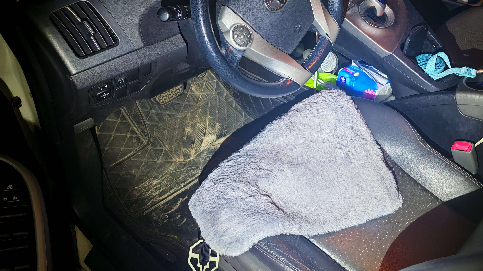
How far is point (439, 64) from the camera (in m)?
1.08
